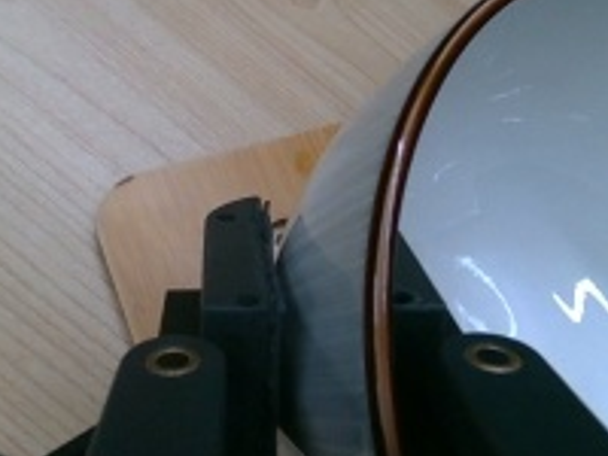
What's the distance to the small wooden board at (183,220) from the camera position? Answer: About 15.6 cm from the camera.
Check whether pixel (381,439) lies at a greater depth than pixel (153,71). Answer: No
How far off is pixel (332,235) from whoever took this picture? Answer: About 8.5 cm from the camera.
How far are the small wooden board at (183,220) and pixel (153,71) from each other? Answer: ~4.6 cm
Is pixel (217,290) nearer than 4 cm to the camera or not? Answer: No
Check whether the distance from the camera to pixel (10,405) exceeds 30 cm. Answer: No
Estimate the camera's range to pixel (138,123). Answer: Maybe 16.6 cm.
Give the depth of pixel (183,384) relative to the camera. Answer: 6.6 cm.
